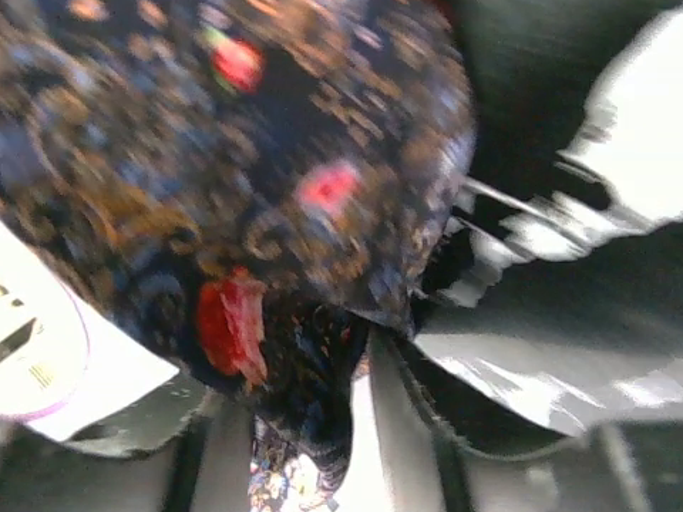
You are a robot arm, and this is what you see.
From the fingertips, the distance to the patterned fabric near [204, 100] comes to 8.7 cm.
